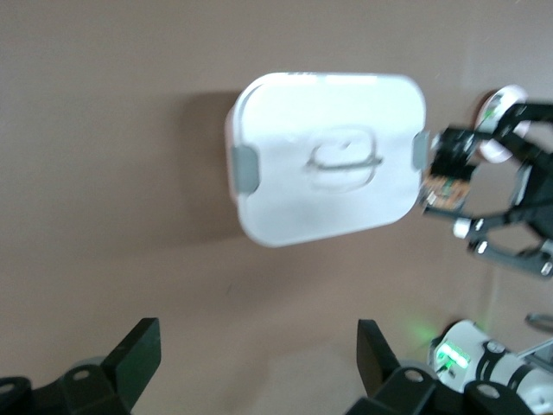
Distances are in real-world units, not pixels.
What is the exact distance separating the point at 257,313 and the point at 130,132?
0.416 metres

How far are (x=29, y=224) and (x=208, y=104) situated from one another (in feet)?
1.069

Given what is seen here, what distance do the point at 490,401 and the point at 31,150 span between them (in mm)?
575

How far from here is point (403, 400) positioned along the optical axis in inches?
3.64

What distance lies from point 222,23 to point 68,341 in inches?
22.73

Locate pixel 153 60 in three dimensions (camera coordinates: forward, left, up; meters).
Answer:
(0.506, 0.191, 0.229)

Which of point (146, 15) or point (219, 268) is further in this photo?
point (219, 268)

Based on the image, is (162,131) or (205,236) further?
(205,236)

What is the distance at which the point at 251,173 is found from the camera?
1.470 ft

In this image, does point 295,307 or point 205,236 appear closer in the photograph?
point 205,236

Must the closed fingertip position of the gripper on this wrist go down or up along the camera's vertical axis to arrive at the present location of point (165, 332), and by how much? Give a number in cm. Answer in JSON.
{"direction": "down", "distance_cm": 16.2}

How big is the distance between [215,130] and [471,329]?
2.867 feet

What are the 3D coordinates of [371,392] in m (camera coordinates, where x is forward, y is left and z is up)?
(0.118, -0.033, -0.064)

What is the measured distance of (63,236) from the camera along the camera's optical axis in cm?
51.2

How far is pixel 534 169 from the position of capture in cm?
34.9

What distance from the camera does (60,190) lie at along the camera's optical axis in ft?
1.629

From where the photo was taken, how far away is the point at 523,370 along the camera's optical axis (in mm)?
749

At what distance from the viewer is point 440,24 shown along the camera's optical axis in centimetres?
70.1

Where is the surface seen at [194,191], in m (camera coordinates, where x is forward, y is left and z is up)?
(0.578, 0.146, 0.034)

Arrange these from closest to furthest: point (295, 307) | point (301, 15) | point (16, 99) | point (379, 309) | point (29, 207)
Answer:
point (16, 99) < point (29, 207) < point (301, 15) < point (295, 307) < point (379, 309)

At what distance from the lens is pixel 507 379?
0.749 metres

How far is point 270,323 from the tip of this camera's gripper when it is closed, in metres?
0.570

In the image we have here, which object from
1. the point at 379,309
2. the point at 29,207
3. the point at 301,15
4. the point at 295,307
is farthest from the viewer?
the point at 379,309

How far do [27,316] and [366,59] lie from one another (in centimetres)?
74.0

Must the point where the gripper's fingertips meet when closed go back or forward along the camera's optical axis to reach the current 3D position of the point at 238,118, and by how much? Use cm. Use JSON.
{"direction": "forward", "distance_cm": 26.7}

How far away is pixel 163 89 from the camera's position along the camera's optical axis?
52.1 centimetres

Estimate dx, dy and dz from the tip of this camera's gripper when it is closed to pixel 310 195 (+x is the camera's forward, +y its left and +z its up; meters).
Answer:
(0.333, -0.057, 0.085)
